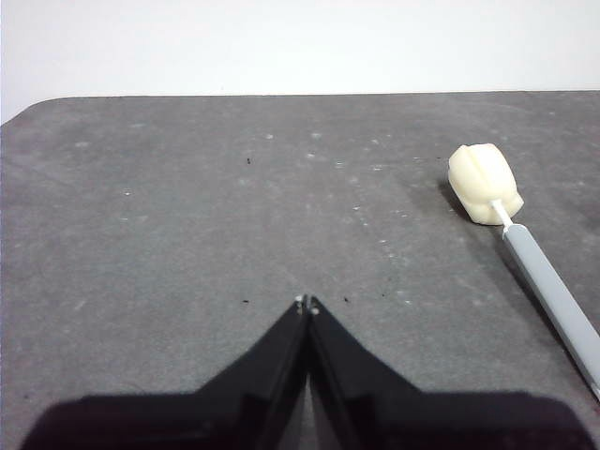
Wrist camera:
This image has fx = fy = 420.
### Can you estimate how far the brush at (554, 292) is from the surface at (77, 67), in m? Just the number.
0.735

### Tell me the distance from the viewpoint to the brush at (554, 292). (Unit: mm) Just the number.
294

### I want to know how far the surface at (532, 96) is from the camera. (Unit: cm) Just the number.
77.5

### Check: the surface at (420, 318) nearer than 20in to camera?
Yes.

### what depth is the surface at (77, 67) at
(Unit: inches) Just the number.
27.2

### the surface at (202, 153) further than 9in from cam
Yes.

